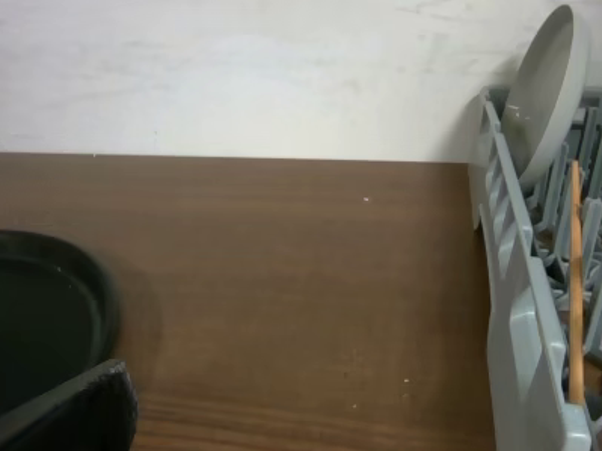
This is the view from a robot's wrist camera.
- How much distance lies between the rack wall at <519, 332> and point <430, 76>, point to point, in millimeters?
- 383 mm
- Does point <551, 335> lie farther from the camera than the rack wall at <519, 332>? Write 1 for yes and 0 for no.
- 0
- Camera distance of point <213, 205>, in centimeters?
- 55.5 cm
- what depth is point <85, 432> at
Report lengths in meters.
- 0.086 m
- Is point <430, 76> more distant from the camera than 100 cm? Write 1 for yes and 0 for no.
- 0
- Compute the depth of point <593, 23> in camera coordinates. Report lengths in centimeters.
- 47.2 cm
